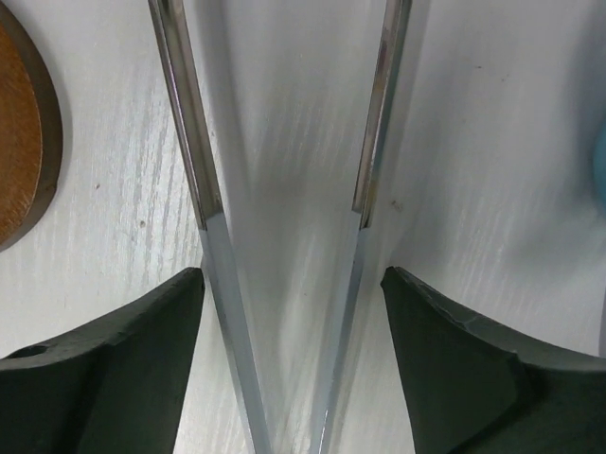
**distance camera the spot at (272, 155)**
14.2 centimetres, roughly.

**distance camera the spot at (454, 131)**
13.8 centimetres, roughly.

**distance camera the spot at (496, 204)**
14.4 centimetres, roughly.

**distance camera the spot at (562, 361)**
6.7 centimetres, roughly.

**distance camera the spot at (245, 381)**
16.7 centimetres, roughly.

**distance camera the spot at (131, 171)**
14.5 centimetres, roughly.

